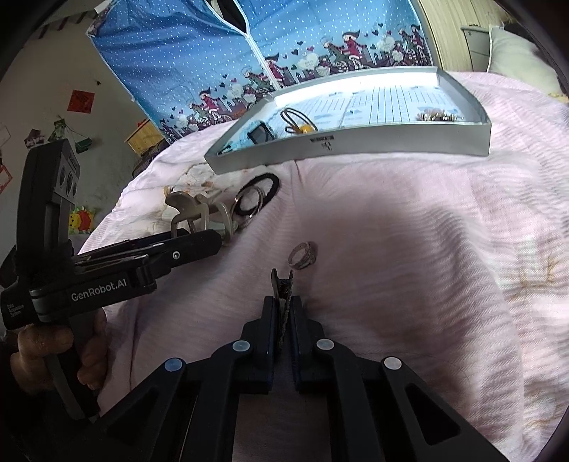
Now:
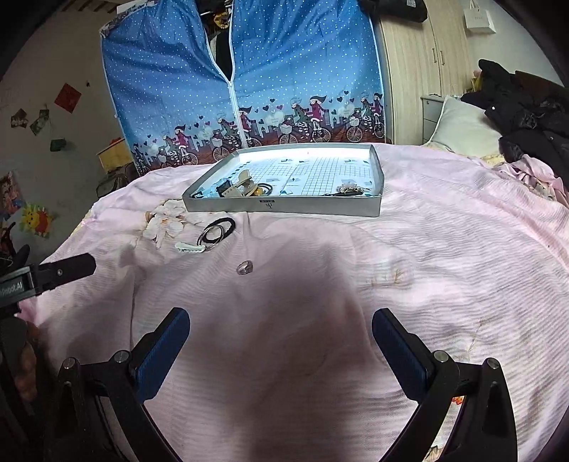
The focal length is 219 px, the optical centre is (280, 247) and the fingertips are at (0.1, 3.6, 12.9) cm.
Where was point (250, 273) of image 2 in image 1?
[313, 266]
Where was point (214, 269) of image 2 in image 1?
[252, 267]
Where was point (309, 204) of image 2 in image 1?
[388, 137]
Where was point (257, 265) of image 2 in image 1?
[323, 250]
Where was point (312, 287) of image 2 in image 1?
[431, 293]
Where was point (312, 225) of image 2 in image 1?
[404, 170]
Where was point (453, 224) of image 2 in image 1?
out of view
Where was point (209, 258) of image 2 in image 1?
[243, 242]
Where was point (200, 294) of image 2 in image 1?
[227, 318]
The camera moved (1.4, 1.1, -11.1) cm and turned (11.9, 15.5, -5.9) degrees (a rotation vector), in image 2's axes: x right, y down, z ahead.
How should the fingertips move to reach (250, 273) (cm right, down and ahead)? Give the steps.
Same point in image 1: (313, 266)
Lens distortion: small
Without the rotation = (313, 266) rotated by (-11.9, -15.5, 5.9) degrees = (249, 314)
Shift in y = 314 - 273 = 41 px
Pixels from centre = 314 - 247 = 67 px
Depth = (focal length × move down - pixels from centre × move ahead) / shift = (219 × 1.1 - 67 × (-11.1)) / 41 = (240.9 - (-743.7)) / 41 = 984.6 / 41 = 24.0 cm
Right of the camera = (x - centre x) × depth / focal length = (250 - 280) × 24.0 / 219 = -3.3 cm
Down from the camera = (y - centre y) × depth / focal length = (273 - 247) × 24.0 / 219 = 2.8 cm
From the fingertips = (right, down, depth) - fingertips = (-3.3, 2.8, 24.0) - (0.1, 3.6, 12.9) = (-3.4, -0.8, 11.1) cm
Between the fingers? no
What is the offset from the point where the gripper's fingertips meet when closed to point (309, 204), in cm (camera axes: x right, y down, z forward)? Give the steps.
Same point in image 1: (388, 137)
Lens distortion: too large to triangulate
Depth by eye ≈ 30.1 cm
Right of the camera ≈ 4.0 cm
Down from the camera ≈ -6.1 cm
From the fingertips = (right, down, depth) - fingertips = (4.0, -6.1, 30.1) - (0.1, 3.6, 12.9) = (3.9, -9.7, 17.2) cm
Between the fingers? no
